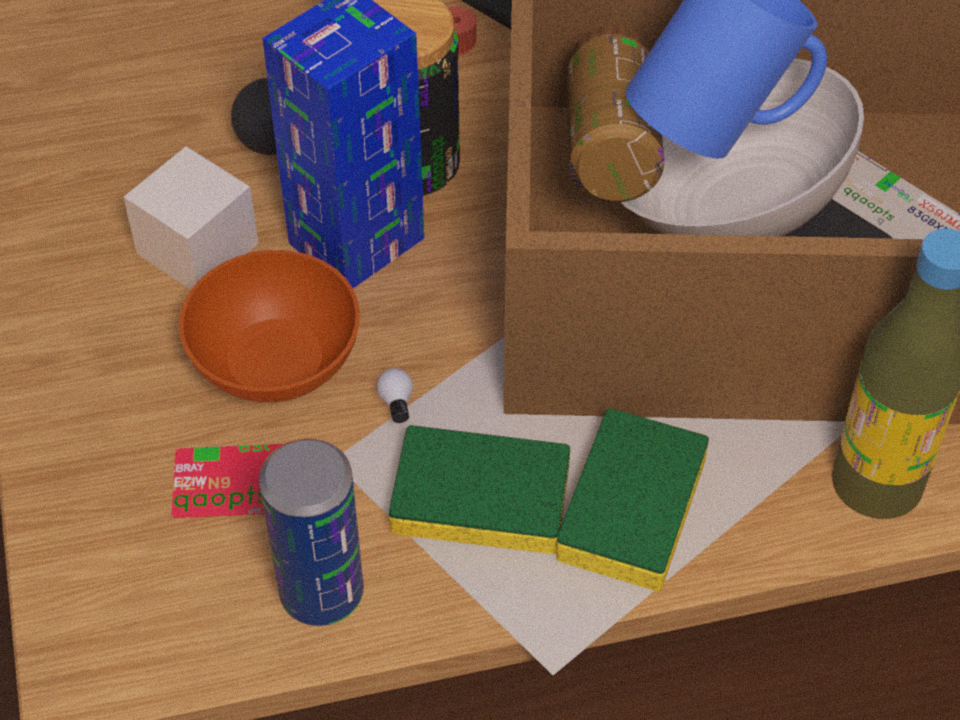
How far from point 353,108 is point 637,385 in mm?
256

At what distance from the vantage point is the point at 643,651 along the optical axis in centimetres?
188.3

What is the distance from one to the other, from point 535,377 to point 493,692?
73.7 cm

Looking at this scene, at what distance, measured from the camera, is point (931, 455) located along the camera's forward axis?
1132 mm

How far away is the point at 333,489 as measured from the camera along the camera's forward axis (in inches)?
40.64

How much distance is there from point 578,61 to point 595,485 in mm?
300

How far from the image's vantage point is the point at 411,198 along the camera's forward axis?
127.6cm

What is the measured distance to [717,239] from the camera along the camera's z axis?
109.7 cm

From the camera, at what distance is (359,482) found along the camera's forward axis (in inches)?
47.05

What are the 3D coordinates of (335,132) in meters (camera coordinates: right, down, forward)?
(-0.092, -0.145, 1.165)

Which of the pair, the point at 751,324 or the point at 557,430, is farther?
the point at 557,430

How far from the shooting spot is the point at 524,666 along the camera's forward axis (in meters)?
1.873

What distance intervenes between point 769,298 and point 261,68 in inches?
19.67

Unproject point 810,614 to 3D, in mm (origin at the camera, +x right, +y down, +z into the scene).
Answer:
(344, 265, 1909)

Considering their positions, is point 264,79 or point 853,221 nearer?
point 853,221

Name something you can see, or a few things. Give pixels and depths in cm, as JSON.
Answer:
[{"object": "can", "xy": [313, 530], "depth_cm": 103.9}, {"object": "bulb", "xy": [395, 392], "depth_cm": 121.4}]

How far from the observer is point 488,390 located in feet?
4.068

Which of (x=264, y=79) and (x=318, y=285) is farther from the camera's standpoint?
(x=264, y=79)
